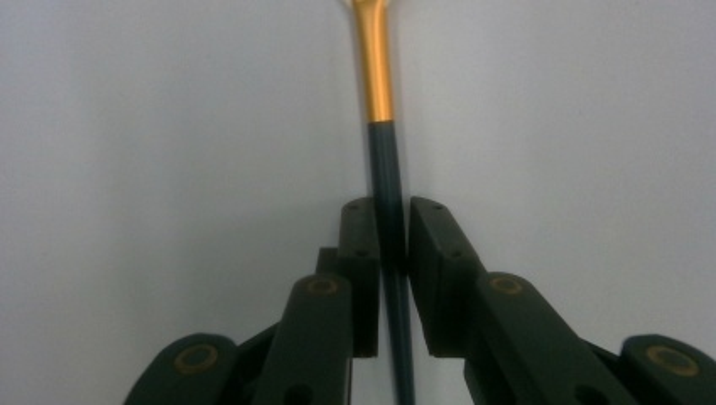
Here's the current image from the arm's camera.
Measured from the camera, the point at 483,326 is 62 millimeters away.
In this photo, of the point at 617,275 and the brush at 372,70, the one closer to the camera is the brush at 372,70.
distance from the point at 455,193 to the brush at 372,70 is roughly 45 millimeters
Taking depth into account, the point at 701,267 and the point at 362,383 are 118 millimeters apart.
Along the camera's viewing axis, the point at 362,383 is 109 millimeters out.
